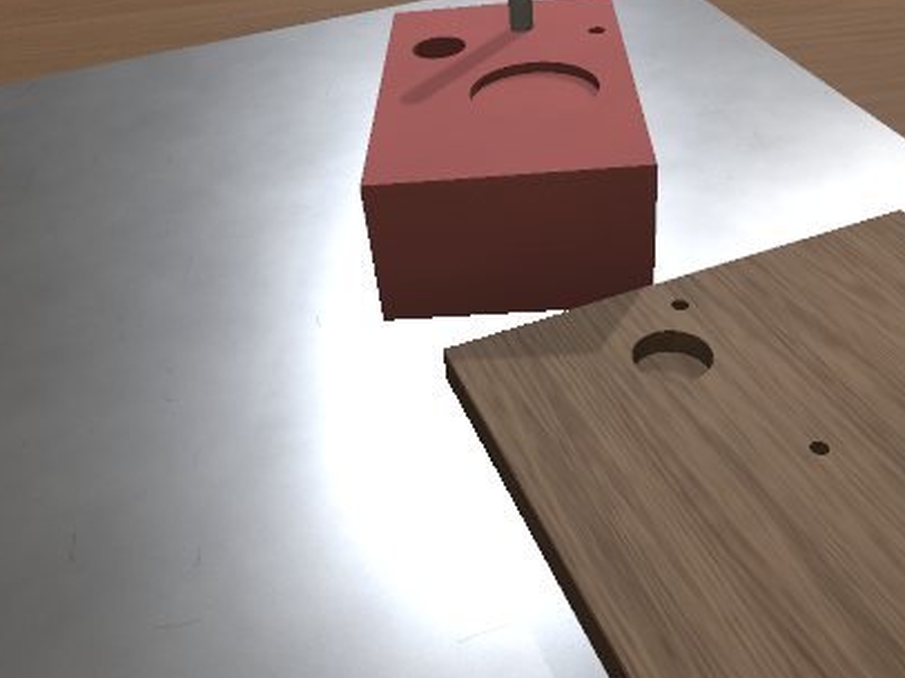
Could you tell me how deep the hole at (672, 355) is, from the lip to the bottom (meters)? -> 0.008
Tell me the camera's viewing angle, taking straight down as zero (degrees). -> 51
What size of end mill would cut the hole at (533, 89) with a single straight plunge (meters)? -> 0.044
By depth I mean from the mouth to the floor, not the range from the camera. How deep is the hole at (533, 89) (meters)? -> 0.004
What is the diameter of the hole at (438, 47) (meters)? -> 0.020
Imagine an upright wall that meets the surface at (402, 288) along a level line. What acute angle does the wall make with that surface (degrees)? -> 0
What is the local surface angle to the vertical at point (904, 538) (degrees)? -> 90
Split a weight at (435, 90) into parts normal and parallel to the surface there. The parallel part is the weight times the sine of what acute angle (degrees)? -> 0
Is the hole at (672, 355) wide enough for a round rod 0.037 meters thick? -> nope
